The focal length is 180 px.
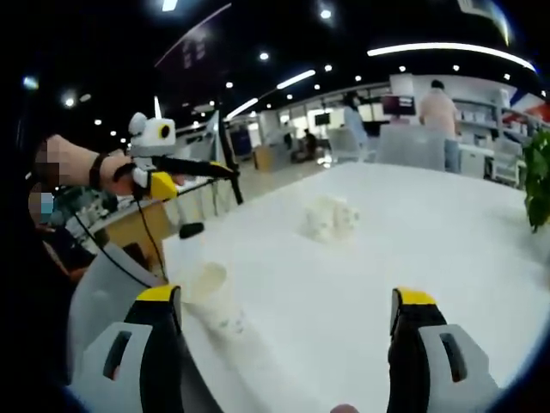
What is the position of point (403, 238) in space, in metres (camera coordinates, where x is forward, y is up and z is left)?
(0.342, -0.065, -0.266)

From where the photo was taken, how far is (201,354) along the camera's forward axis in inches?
7.11

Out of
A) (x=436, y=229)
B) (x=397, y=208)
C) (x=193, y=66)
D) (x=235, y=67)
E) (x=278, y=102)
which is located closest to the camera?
(x=436, y=229)

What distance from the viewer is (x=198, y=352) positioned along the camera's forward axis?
18.3 cm

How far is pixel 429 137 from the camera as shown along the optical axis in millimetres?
737

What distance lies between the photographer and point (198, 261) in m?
0.408

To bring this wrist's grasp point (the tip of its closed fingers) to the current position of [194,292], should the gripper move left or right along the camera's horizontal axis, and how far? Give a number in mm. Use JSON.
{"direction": "left", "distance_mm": 123}

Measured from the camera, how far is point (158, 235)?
158.2cm

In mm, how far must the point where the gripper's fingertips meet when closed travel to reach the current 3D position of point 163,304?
94

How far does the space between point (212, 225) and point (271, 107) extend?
5.988m

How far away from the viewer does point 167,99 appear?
3.472 m

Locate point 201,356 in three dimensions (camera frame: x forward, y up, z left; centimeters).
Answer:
(17.6, -20.8, 11.7)

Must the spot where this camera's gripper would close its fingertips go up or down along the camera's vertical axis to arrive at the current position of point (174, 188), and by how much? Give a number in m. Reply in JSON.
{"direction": "up", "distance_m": 0.079}

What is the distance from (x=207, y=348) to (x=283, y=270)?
20.2 cm

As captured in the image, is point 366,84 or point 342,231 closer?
point 342,231

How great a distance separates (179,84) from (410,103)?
15.661 feet

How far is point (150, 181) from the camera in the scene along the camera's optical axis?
0.177 metres

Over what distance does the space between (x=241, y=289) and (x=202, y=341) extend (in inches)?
4.92

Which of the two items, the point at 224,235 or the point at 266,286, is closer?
the point at 266,286

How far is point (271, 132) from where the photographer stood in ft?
18.251

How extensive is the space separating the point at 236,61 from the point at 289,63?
1.224m

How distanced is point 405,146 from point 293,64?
12.948ft

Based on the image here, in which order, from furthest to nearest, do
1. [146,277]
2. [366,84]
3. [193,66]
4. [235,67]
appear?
1. [366,84]
2. [235,67]
3. [193,66]
4. [146,277]

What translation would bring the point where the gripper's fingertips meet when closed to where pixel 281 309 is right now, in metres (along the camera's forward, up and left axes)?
(0.126, -0.099, 0.016)

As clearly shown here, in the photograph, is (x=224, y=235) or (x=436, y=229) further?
(x=224, y=235)

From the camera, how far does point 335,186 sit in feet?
2.487

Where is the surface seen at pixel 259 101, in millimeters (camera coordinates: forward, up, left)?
(5362, 3665, 819)
